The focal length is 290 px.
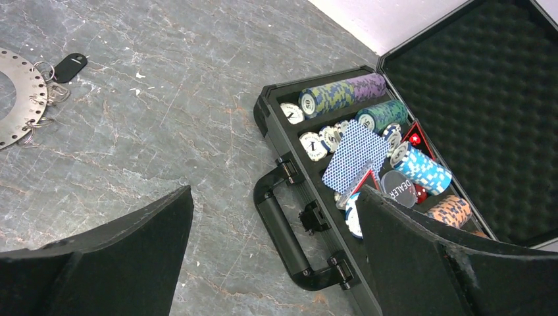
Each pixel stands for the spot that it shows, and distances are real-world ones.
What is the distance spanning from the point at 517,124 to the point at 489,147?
0.04 metres

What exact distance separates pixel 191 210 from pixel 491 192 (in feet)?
1.39

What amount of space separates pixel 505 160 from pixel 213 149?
39.9 cm

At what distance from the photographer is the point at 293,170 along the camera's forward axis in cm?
31.8

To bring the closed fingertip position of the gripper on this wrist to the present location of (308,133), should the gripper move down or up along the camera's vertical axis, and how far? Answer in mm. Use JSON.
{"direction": "up", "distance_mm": 48}

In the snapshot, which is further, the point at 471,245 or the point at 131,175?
the point at 131,175

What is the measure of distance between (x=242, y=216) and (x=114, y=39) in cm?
28.8

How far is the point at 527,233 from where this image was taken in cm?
37.8

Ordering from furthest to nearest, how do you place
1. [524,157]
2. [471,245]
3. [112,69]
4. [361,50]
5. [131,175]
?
1. [361,50]
2. [524,157]
3. [112,69]
4. [131,175]
5. [471,245]

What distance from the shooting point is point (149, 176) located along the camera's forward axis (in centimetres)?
31.7

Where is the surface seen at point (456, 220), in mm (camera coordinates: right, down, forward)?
(220, 76, 347)

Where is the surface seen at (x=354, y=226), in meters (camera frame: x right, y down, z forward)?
(0.085, 0.075, 0.314)

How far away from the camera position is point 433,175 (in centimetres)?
35.5

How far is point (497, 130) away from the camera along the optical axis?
0.40 meters

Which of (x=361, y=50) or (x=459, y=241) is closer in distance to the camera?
(x=459, y=241)

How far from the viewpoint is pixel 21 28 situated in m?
0.34

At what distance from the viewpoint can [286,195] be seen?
358 mm

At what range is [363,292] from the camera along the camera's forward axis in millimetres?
293

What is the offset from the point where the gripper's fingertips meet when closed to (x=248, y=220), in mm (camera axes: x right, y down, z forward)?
(-33, 55, 184)

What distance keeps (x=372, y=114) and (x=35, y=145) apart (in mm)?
385

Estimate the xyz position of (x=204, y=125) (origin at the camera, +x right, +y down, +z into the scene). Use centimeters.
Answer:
(-9.3, -4.3, 36.5)

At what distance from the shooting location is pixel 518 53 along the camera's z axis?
0.39m

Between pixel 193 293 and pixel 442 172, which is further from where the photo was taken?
pixel 442 172

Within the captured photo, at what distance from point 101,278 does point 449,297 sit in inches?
3.43

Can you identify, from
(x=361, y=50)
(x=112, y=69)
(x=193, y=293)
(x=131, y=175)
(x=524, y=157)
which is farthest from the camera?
(x=361, y=50)

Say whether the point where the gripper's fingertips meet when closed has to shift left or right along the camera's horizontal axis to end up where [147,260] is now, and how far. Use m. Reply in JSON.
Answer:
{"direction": "left", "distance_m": 0.043}

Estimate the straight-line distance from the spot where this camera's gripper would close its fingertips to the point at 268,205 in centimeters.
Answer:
17.9
